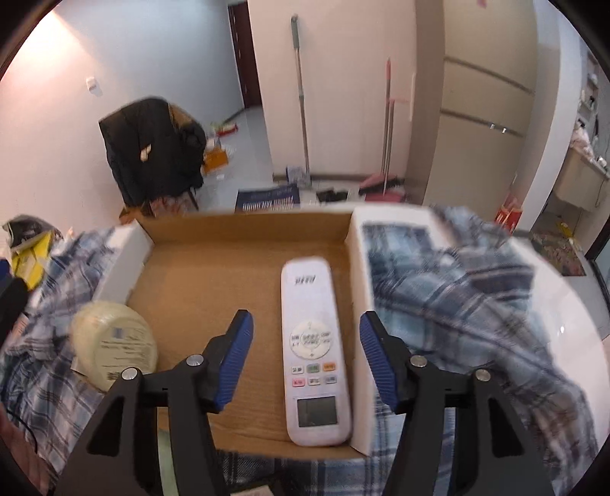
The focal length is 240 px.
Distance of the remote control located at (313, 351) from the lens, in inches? It's roughly 6 inches from the lens.
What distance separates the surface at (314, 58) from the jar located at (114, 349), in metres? 1.48 metres
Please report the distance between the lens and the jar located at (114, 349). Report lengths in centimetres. The jar located at (114, 349) sits about 12 centimetres away.
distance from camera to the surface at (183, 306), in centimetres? Looks like 19 centimetres.
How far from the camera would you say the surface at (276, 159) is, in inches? Roughly 62 inches from the viewpoint.
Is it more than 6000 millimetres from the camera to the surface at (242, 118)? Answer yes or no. no
